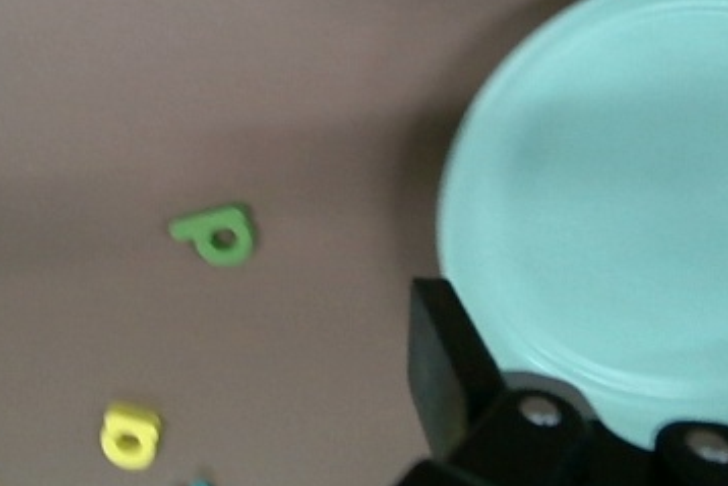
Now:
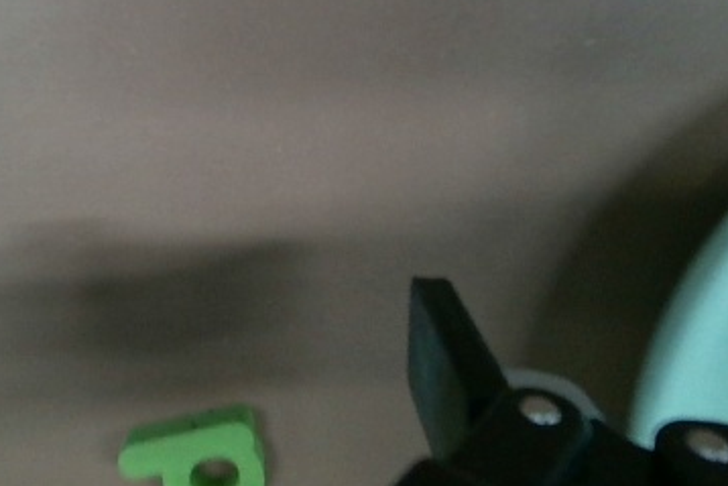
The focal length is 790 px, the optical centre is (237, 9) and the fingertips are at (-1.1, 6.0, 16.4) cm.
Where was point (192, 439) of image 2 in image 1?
[210, 217]
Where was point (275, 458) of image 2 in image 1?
[259, 233]
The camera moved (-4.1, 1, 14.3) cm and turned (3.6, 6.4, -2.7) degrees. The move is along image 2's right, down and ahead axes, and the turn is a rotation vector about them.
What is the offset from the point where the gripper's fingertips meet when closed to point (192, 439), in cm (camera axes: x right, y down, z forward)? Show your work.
Match in image 1: (210, 217)
Lens distortion: small
Corrected for the turn = (210, 217) rotated by (-3.6, -6.4, 2.7) degrees = (108, 270)
Parallax in y = 270 - 439 = -169 px
Pixels from centre = 270 - 9 = 261 px
Depth = (focal length × move down - pixels from centre × move ahead) / parallax = (790 × 1 - 261 × 14.3) / (-169) = (790 - 3732.3) / (-169) = -2942.3 / (-169) = 17.4 cm
Right of the camera = (x - centre x) × depth / focal length = (192 - 237) × 17.4 / 790 = -1.0 cm
Down from the camera = (y - centre y) × depth / focal length = (439 - 9) × 17.4 / 790 = 9.5 cm
Offset = (right, down, depth) - fingertips = (-1.0, 9.5, 17.4) - (-1.1, 6.0, 16.4) = (0.1, 3.5, 1.0) cm
Between the fingers? no
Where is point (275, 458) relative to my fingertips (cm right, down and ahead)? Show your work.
Match in image 1: (259, 233)
Lens distortion: small
Corrected for the turn = (259, 233) rotated by (-3.6, -6.4, 2.7) degrees = (158, 287)
Parallax in y = 287 - 458 = -171 px
Pixels from centre = 287 - 9 = 278 px
Depth = (focal length × move down - pixels from centre × move ahead) / parallax = (790 × 1 - 278 × 14.3) / (-171) = (790 - 3975.4) / (-171) = -3185.4 / (-171) = 18.6 cm
Right of the camera = (x - centre x) × depth / focal length = (275 - 237) × 18.6 / 790 = 0.9 cm
Down from the camera = (y - centre y) × depth / focal length = (458 - 9) × 18.6 / 790 = 10.6 cm
Offset = (right, down, depth) - fingertips = (0.9, 10.6, 18.6) - (-1.1, 6.0, 16.4) = (2.0, 4.6, 2.2) cm
Between the fingers? no
